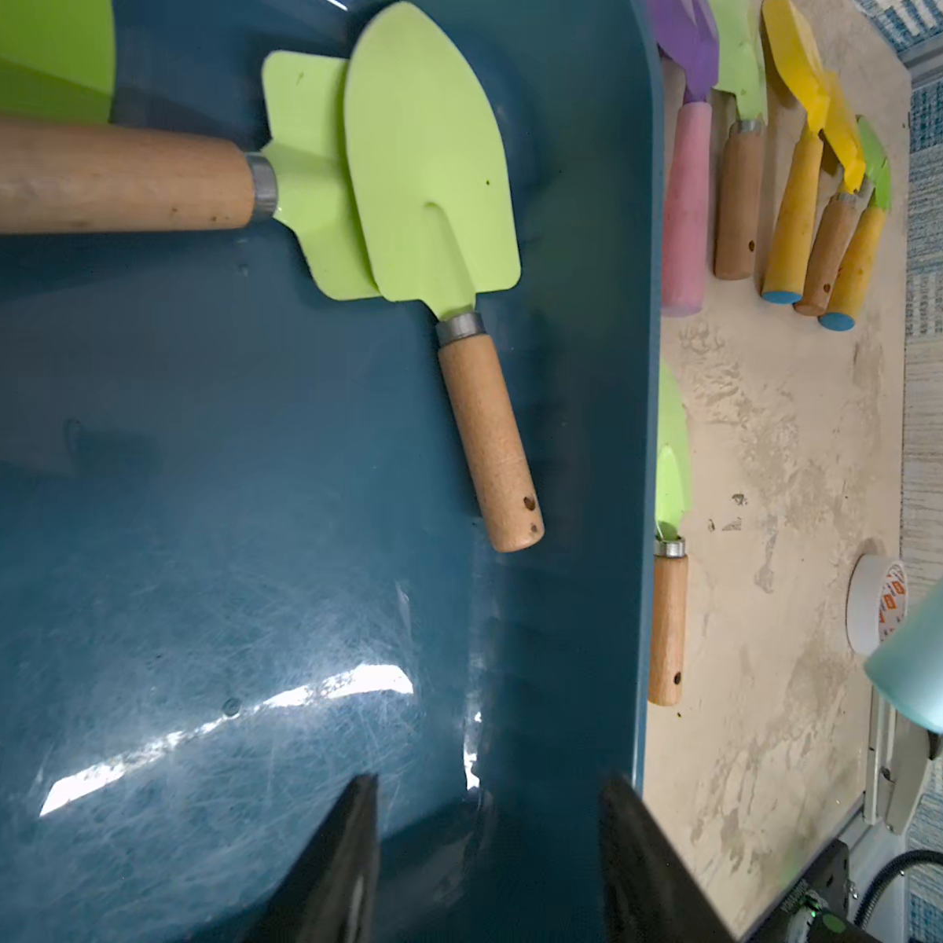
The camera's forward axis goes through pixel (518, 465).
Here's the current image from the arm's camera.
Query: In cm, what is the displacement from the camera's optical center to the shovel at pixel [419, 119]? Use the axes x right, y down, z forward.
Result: (-2.7, -11.1, 18.5)
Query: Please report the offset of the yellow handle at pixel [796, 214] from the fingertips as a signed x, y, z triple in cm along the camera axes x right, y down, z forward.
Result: (20.9, -20.9, 27.0)
